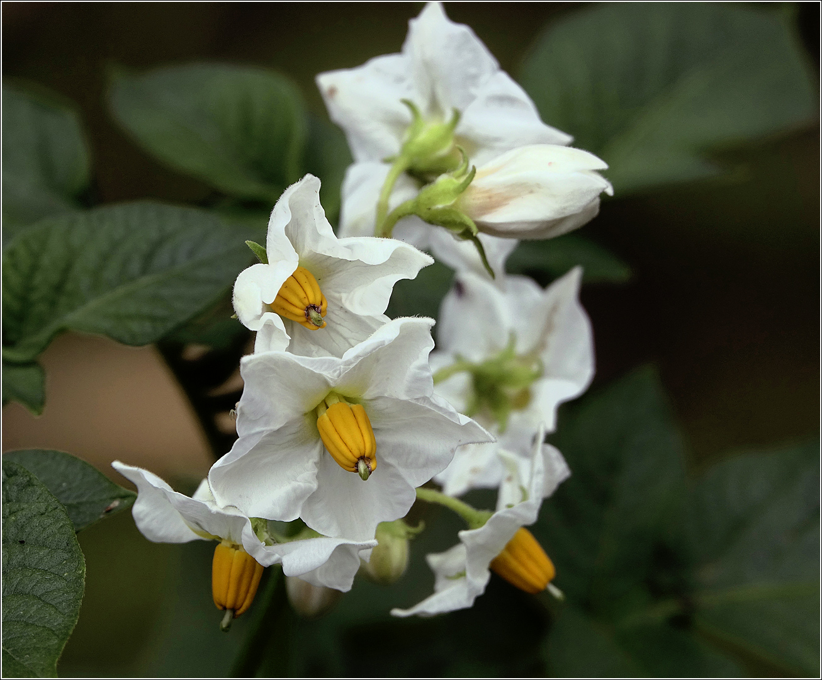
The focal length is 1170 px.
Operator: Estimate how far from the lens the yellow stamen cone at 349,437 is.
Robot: 0.11 meters
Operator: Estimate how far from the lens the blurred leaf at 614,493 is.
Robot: 0.18 meters
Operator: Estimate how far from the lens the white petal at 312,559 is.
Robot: 0.11 meters
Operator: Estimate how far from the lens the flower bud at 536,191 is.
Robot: 0.13 meters
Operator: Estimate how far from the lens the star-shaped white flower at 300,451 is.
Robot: 0.12 meters
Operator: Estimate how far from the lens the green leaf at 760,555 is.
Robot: 0.18 meters
